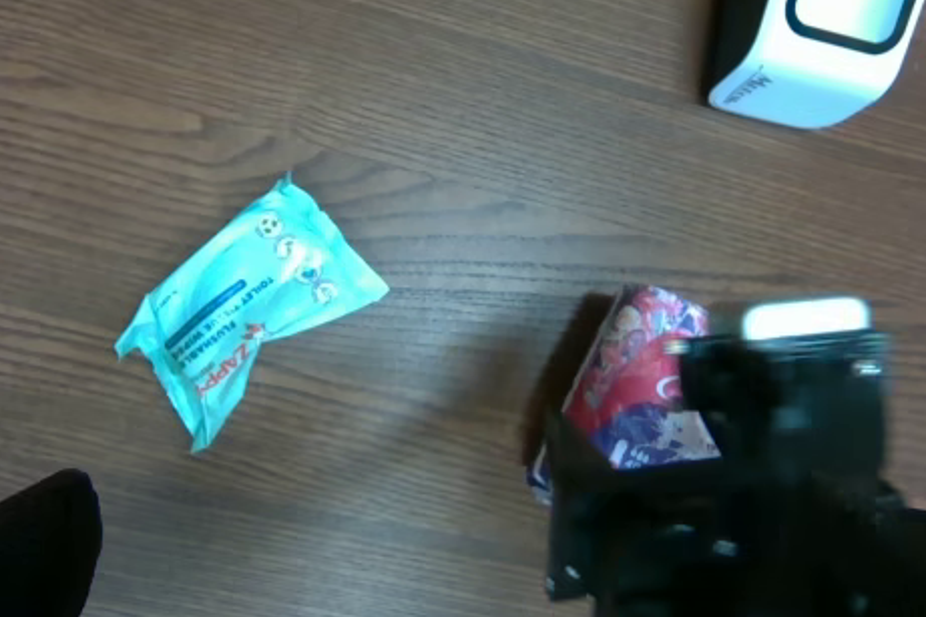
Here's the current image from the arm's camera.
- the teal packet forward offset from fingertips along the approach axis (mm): 224
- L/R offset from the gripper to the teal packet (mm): 76 to the left
